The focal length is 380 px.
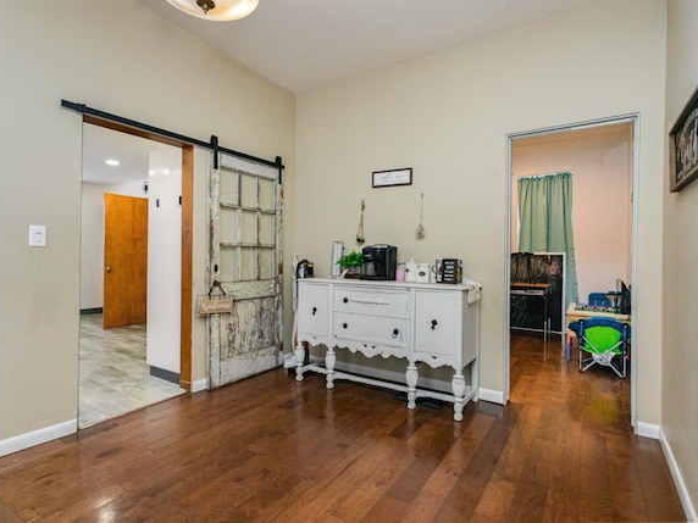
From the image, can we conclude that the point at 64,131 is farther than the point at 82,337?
No

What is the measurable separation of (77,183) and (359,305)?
216 cm

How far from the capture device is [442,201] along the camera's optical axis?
130 inches

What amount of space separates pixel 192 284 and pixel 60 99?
1527 millimetres

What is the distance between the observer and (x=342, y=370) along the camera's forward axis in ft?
12.5

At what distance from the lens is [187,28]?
9.76ft

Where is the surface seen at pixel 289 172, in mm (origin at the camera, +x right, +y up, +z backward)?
(-642, 958, -4098)

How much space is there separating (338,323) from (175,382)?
1.55 m

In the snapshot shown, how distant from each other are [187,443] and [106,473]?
44 cm

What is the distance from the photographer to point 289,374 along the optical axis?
145 inches

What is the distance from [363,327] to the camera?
3.15 m

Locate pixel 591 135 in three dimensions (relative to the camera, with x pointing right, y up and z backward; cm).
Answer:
(296, 154, -480)

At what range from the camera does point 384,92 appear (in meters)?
3.59

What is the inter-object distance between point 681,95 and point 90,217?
8.43 meters

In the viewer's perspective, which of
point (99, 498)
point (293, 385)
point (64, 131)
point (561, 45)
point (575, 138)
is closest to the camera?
point (99, 498)

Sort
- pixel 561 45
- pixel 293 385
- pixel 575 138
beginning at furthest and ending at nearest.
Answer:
pixel 575 138 → pixel 293 385 → pixel 561 45

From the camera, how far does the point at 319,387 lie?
11.0 ft

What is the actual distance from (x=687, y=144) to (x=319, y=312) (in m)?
2.62

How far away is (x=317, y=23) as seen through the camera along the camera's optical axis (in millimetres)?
2912

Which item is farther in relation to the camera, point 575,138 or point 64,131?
point 575,138

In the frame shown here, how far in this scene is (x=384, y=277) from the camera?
3.31 meters

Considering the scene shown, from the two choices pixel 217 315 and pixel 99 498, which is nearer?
pixel 99 498

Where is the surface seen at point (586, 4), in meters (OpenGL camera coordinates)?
(1.64, 1.79, -2.71)
